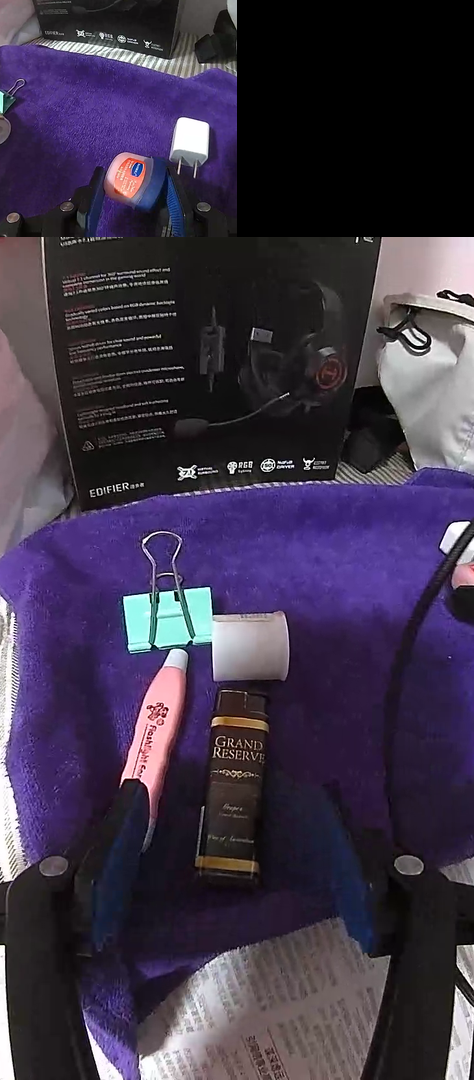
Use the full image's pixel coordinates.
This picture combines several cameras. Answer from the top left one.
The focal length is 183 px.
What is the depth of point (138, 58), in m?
0.224
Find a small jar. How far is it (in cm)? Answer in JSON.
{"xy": [131, 182], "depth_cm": 10.5}
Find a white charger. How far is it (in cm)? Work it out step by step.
Pixel: (190, 141)
Endpoints: (187, 165), (195, 119)
Size in the image = √((195 − 187)² + (165 − 119)²) = 47 px
Actual size ≈ 3.6 cm
Depth = focal length × actual size ÷ size in the image = 183 × 3.6 ÷ 47 = 14.0 cm
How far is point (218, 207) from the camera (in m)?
0.123
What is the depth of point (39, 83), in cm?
18.9
